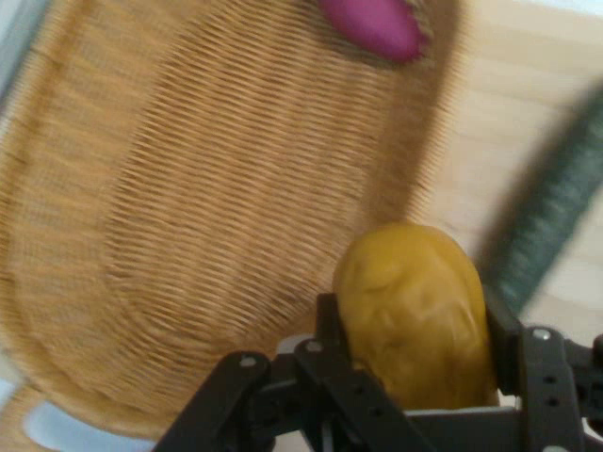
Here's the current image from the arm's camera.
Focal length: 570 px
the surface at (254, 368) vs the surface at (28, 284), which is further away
When the surface at (254, 368) and the surface at (28, 284) are compared by camera distance, the farther is the surface at (28, 284).
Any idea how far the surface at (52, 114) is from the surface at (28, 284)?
Going straight from the surface at (52, 114) to the surface at (28, 284) covers 11.1 cm.
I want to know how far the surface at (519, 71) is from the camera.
From where the picture was taken, the surface at (519, 71) is about 36.8 cm away.
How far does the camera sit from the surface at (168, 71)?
The surface at (168, 71) has a depth from the camera of 41.3 cm.
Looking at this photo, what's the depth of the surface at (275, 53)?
In this image, the depth of the surface at (275, 53) is roughly 40.1 cm.
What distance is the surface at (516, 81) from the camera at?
From the viewpoint of this photo, the surface at (516, 81) is 36.7 cm away.
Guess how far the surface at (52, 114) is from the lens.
Seen from the camera, the surface at (52, 114) lies at a depth of 37.5 cm.
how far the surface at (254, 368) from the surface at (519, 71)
A string stretched from the surface at (254, 368) to the surface at (519, 71) would measure 31.0 cm.
